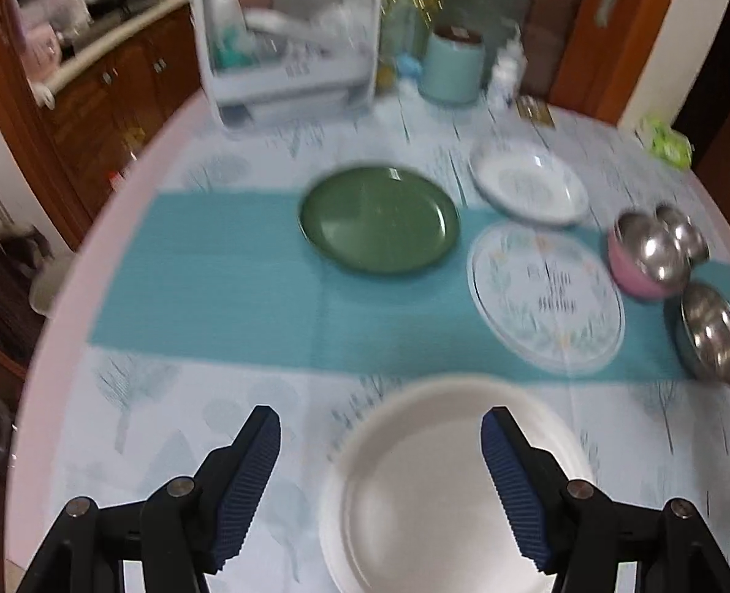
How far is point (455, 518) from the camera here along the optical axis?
0.25 metres

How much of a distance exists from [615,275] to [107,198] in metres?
1.62

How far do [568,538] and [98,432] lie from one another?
1.167 feet

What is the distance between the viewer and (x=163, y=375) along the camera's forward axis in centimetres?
29.9

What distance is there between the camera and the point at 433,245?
391mm

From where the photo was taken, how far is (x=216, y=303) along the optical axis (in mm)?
345

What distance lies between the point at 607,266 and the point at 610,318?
0.09 metres

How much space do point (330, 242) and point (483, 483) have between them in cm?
27.2

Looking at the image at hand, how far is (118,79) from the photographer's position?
1.12m

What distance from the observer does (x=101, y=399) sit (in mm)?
279

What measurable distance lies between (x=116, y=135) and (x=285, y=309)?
1.47 m

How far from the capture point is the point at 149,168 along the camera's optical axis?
468mm

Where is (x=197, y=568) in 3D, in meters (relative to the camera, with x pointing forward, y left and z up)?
(0.052, 0.032, -0.050)

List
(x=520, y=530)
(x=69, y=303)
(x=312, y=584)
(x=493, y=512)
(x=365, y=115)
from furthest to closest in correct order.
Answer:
(x=365, y=115)
(x=69, y=303)
(x=493, y=512)
(x=312, y=584)
(x=520, y=530)

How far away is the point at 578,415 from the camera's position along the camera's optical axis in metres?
0.30

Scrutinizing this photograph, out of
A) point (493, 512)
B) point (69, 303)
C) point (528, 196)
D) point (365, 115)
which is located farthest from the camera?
point (365, 115)

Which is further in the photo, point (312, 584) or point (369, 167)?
point (369, 167)

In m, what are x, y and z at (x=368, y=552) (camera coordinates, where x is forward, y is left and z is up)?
(0.229, -0.001, -0.185)

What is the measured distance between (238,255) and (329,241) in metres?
0.10

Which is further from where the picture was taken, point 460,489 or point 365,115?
point 365,115

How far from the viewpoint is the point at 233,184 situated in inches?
17.50

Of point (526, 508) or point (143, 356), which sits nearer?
point (526, 508)

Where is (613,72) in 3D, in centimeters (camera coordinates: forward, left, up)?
(57.2, -52.5, 49.3)
